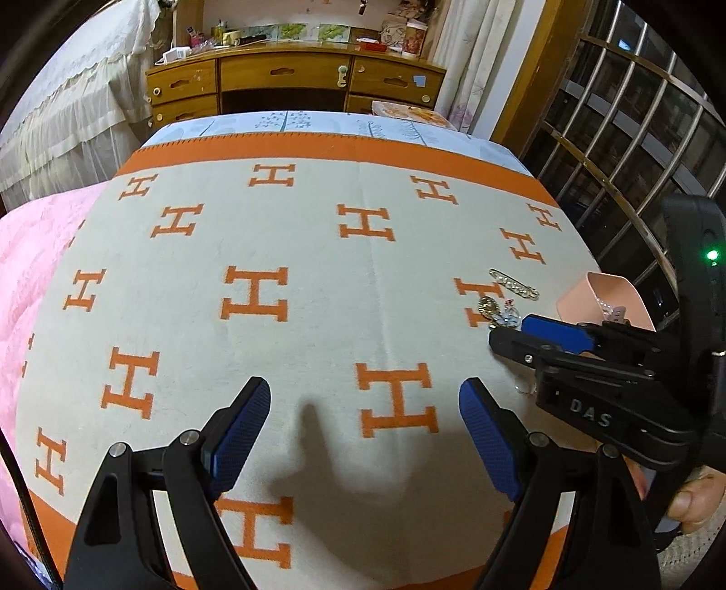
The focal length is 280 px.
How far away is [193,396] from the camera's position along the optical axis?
136 mm

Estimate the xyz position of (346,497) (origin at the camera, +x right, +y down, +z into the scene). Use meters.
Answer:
(-0.008, 0.100, 0.122)

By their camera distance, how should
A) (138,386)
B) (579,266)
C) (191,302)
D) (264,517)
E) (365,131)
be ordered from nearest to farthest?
(264,517) → (138,386) → (191,302) → (579,266) → (365,131)

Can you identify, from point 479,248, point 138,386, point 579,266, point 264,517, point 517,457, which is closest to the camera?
point 517,457

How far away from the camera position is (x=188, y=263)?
182 millimetres

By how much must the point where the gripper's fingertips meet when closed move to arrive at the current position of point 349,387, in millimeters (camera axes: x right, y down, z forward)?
(-7, 11, 25)

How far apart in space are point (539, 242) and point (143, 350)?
0.39 metres

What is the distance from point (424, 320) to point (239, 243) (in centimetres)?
15.0

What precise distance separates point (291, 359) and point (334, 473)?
0.230ft

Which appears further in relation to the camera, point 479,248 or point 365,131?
point 365,131

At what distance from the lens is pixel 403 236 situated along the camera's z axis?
23.0cm

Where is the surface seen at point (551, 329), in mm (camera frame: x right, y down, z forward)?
(134, 15, 163)

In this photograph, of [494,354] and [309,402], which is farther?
[494,354]

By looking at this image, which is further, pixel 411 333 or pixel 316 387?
pixel 411 333

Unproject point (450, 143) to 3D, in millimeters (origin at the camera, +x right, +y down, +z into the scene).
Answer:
(145, -268, 381)

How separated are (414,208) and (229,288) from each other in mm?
183

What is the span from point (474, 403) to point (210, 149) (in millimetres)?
378

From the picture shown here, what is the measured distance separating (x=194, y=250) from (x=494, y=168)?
415 millimetres

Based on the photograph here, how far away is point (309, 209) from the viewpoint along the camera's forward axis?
9.09 inches

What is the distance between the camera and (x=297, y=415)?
0.14 meters

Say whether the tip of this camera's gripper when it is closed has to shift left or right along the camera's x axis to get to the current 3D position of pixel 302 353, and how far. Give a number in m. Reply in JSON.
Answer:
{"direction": "left", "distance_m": 0.035}

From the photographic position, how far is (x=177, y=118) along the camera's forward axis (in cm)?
75.4

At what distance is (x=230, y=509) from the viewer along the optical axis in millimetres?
106

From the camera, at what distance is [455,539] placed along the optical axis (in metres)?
0.11

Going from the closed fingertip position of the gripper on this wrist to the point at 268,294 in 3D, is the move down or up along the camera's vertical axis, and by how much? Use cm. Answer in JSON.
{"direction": "up", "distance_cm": 4.3}

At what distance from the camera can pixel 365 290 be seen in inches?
7.63

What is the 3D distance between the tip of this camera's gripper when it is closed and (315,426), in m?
0.04
